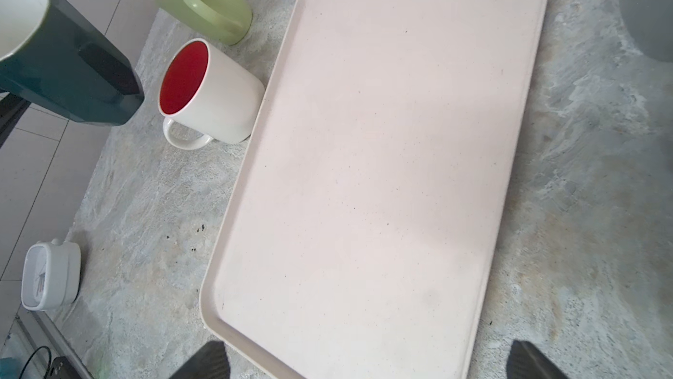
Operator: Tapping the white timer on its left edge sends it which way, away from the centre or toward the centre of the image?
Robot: toward the centre
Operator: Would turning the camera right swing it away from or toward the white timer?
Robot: away from
